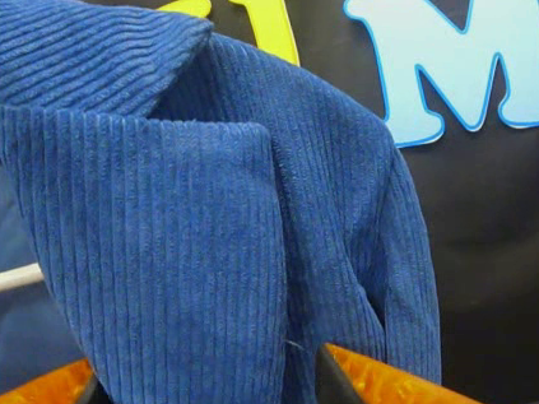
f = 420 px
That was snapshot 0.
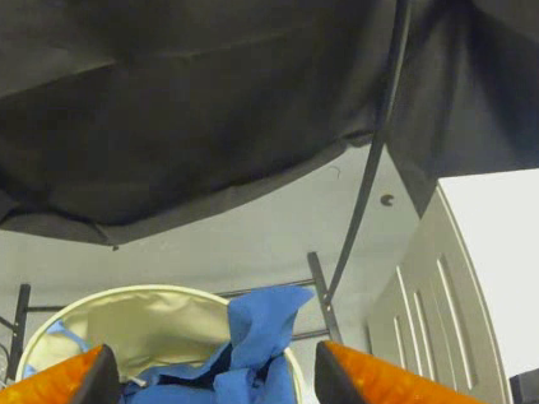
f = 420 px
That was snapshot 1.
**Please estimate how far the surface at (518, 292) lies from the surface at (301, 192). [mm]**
about 978 mm

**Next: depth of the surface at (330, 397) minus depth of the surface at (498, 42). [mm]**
about -743 mm

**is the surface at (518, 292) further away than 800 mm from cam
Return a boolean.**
false

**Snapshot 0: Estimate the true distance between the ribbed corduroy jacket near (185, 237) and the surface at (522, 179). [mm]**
about 721 mm

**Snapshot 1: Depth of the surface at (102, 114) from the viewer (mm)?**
about 999 mm

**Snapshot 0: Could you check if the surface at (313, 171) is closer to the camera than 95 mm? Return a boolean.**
false

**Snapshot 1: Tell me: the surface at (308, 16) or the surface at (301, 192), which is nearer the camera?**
the surface at (308, 16)

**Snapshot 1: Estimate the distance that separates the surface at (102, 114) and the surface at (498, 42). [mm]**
about 1094 mm

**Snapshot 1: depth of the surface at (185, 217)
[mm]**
about 1257 mm

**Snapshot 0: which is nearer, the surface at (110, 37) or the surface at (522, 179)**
the surface at (110, 37)

